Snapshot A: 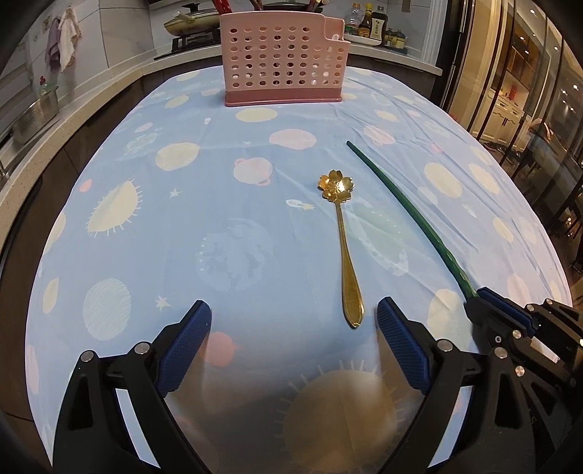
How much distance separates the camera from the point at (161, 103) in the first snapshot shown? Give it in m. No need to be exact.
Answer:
~0.31 metres
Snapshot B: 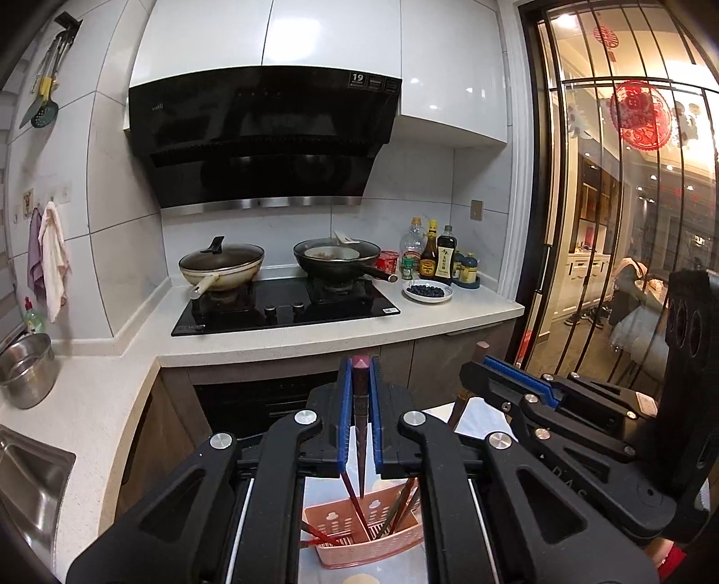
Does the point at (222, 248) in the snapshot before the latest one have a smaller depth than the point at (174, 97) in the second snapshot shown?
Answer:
yes
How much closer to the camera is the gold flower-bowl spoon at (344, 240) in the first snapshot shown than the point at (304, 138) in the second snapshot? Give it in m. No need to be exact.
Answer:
0.65 metres
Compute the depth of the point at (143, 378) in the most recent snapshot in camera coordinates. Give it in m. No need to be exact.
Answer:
~0.51 metres
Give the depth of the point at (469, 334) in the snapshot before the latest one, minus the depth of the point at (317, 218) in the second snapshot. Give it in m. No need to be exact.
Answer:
-1.11 metres
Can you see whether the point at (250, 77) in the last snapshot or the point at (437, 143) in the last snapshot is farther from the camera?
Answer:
the point at (437, 143) in the last snapshot
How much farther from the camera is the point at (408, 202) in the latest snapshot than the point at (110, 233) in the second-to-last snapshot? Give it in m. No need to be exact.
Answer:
1.19 metres
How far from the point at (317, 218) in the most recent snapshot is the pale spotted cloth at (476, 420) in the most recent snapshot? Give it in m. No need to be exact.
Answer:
~1.02 metres
